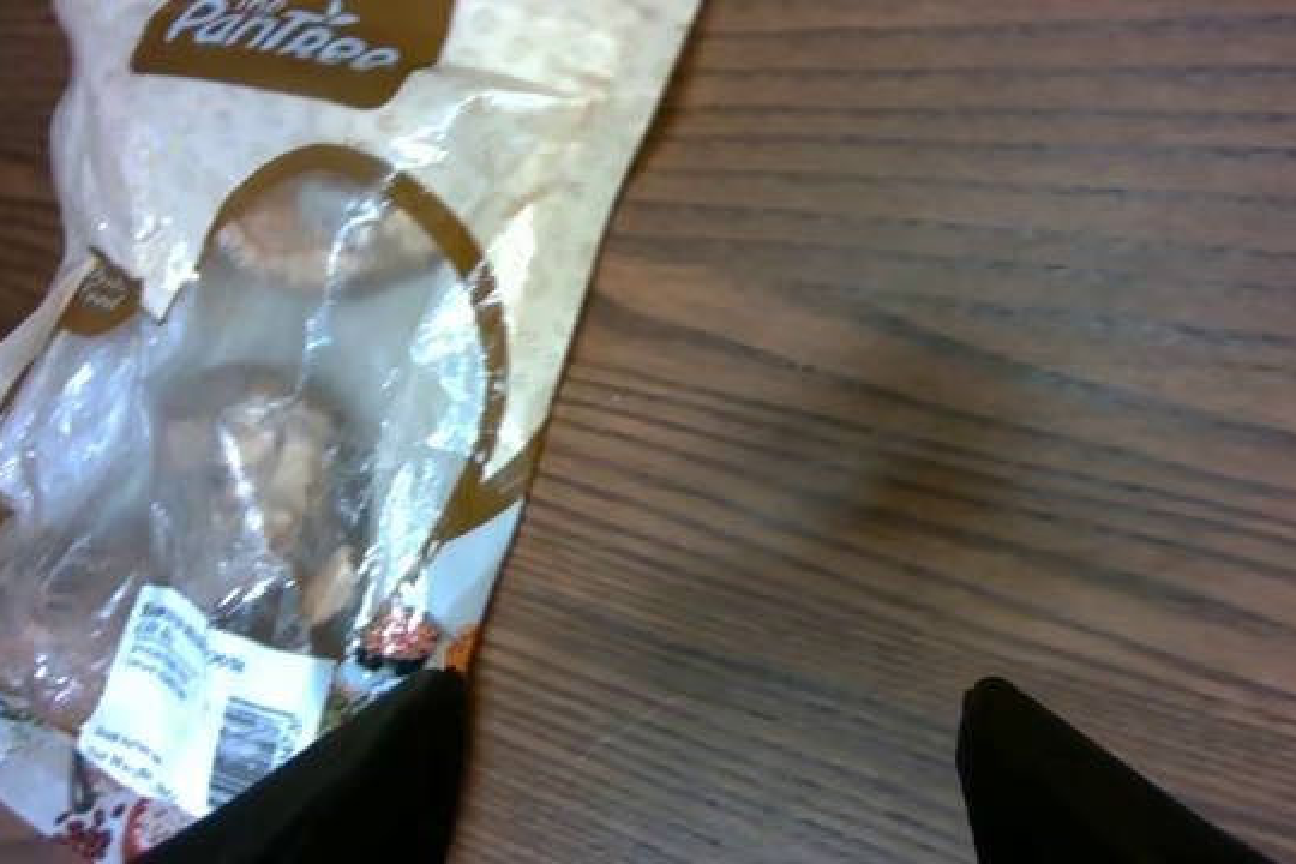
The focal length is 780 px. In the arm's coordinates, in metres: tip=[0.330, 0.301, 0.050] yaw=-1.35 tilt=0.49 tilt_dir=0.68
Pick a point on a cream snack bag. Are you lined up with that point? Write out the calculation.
Cream snack bag: at (253, 416)
Going straight down, the gripper lands at: (785, 614)
Error right in the image ~ -0.100 m
Error up in the image ~ 0.037 m
Image right, in the arm's axes = (cos(yaw), sin(yaw)) = (cos(-1.35), sin(-1.35)) = (0.219, -0.976)
Image up, in the arm's axes = (-sin(yaw), cos(yaw)) = (0.976, 0.219)
Move = error right * image right + error up * image up = -0.100 * (0.219, -0.976) + 0.037 * (0.976, 0.219) = (0.014, 0.106) m
Target = tip + move = (0.330, 0.301) + (0.014, 0.106) = (0.344, 0.407) m
Distance to move = sqrt(0.014**2 + 0.106**2) = 0.107 m
Lined up (within 0.02 m)? 0.107 >= 0.02, so no
